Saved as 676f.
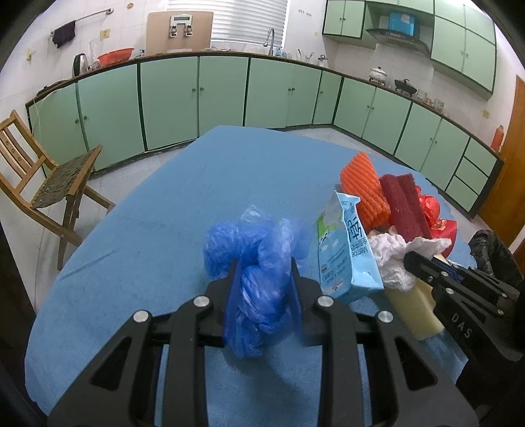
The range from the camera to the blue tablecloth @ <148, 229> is 8.0 inches.
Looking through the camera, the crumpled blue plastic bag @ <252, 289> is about 3.8 inches away.
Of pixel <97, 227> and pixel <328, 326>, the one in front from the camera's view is pixel <328, 326>.
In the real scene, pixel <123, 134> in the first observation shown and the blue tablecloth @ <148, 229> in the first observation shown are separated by 54.8 inches, point to point.
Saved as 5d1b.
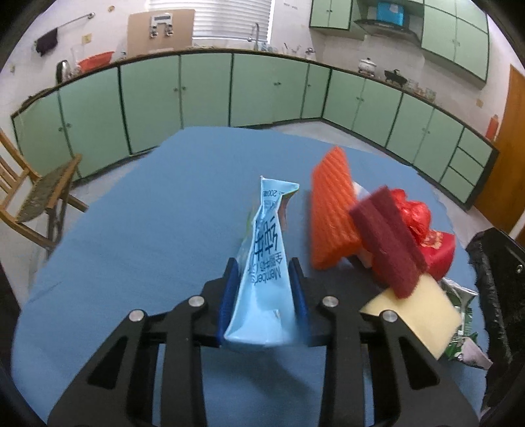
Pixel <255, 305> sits 3.4 inches from the camera.
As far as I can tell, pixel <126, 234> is 7.2 inches from the camera.
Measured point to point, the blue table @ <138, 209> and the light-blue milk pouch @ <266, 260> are 7.6 inches apart.
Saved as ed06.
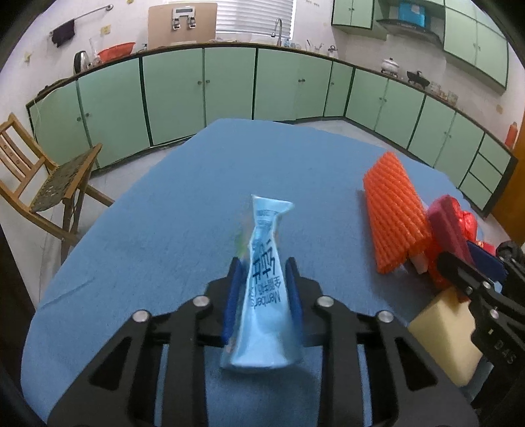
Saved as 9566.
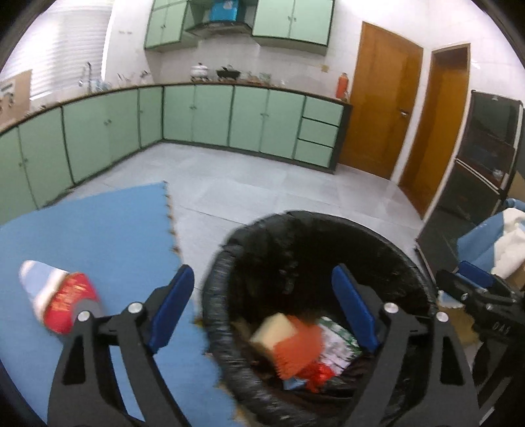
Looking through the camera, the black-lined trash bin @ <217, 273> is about 8.3 inches away.
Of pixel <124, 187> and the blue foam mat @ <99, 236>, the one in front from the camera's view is the blue foam mat @ <99, 236>.
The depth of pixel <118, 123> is 56.6 inches.
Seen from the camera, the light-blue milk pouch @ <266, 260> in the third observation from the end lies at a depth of 4.1 inches.
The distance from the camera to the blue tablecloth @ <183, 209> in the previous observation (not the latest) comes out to 8.0 inches.
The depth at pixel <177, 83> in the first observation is 44.5 inches.
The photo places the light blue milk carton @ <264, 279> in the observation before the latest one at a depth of 3.9 inches.
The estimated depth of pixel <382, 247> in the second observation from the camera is 4.8 inches.
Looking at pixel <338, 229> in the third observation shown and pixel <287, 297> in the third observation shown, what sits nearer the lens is pixel <287, 297> in the third observation shown.
